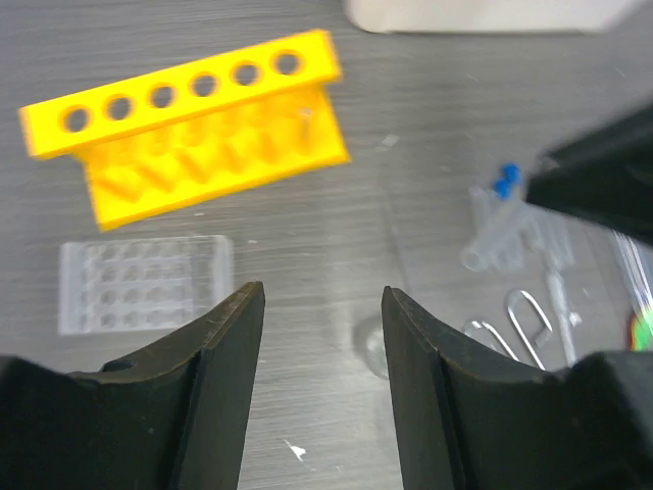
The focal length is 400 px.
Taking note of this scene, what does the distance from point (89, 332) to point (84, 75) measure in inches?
9.81

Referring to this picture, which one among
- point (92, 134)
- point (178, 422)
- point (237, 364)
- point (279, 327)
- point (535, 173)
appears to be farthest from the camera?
point (279, 327)

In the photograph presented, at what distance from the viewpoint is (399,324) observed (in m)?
0.111

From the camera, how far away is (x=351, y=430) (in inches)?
13.74

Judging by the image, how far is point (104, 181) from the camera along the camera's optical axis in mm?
356

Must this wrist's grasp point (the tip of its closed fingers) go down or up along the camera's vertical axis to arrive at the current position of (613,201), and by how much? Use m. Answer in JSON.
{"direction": "up", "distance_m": 0.033}

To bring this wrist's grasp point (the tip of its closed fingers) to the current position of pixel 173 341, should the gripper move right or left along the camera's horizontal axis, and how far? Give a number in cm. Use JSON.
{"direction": "left", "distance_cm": 3.2}

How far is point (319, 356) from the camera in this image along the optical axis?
35.7cm

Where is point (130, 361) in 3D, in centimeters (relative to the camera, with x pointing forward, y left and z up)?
(7.6, 3.8, -2.2)

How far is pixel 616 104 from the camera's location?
0.402 m

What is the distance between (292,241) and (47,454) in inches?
13.05

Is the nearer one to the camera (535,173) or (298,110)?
(535,173)

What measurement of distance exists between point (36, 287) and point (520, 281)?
0.443 m

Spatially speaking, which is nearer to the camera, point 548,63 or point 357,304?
point 357,304

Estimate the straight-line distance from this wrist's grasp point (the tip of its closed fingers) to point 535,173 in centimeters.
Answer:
9.5

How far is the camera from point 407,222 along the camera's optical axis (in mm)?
377

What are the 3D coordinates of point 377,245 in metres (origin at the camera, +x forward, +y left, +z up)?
(0.373, -0.047, 0.001)

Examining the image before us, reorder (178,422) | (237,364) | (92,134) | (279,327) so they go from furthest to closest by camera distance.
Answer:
(279,327) → (92,134) → (237,364) → (178,422)

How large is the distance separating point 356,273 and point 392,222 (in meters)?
0.059

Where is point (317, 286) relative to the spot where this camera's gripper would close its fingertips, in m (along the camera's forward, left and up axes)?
(0.216, 0.006, -0.019)

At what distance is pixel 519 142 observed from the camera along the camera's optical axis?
1.288ft

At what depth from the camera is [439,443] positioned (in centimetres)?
7.4

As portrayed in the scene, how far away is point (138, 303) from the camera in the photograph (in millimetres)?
326

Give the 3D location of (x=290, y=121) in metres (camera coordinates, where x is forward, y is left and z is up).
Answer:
(0.371, 0.034, 0.115)

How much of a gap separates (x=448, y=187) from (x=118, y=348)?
0.336 meters

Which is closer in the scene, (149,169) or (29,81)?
(149,169)

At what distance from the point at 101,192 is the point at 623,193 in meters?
0.376
